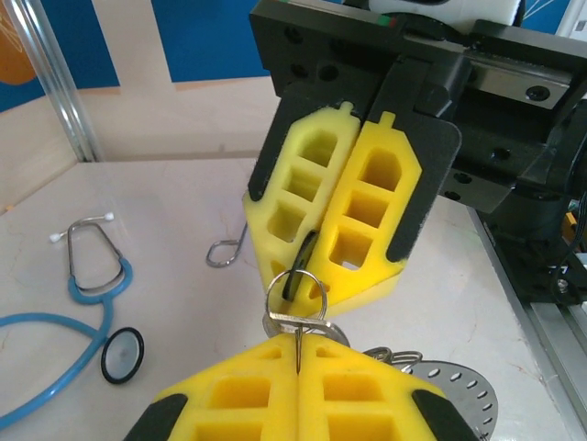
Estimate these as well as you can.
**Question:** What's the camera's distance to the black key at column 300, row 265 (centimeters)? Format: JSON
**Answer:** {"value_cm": 10.2}

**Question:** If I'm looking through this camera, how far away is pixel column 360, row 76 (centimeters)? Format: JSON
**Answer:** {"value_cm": 10.7}

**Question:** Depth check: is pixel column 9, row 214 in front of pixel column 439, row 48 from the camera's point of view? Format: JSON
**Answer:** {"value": false}

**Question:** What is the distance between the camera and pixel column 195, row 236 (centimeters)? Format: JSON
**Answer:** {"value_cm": 46.9}

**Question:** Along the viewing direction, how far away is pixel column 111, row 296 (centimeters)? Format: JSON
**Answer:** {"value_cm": 38.3}

